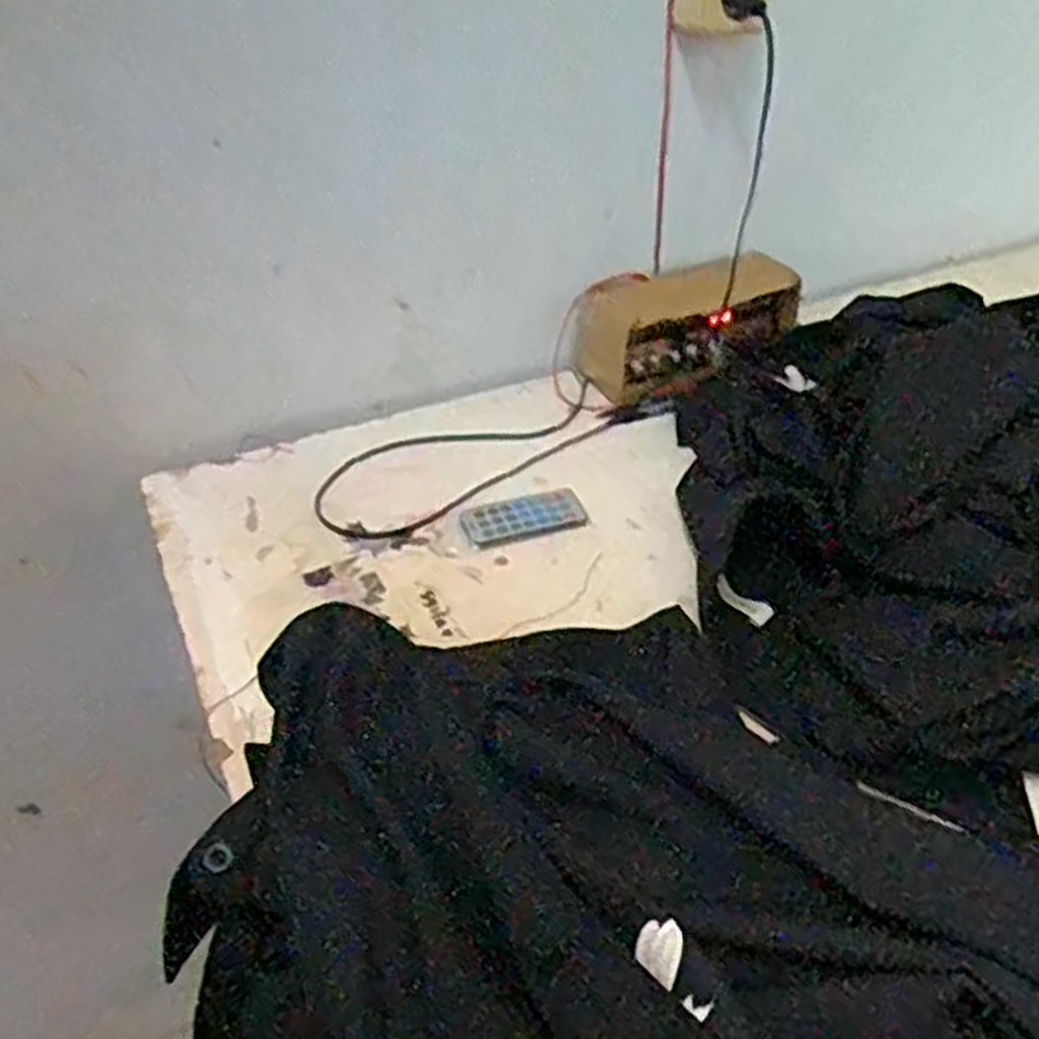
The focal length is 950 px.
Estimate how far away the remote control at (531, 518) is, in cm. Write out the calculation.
Opposite edges: (462, 532), (583, 505)
Physical size across the line of sight: about 8.8 cm
Size in the image = sqrt((583 - 462)^2 + (532 - 505)^2) = 124 px
Depth = focal length * physical size / size in the image = 950 * 8.8 / 124 = 67.4 cm
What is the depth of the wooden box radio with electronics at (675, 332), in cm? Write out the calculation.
Opposite edges: (573, 361), (800, 278)
Physical size across the line of sight: about 20.6 cm
Size in the image = sqrt((800 - 573)^2 + (361 - 278)^2) = 242 px
Depth = focal length * physical size / size in the image = 950 * 20.6 / 242 = 80.9 cm
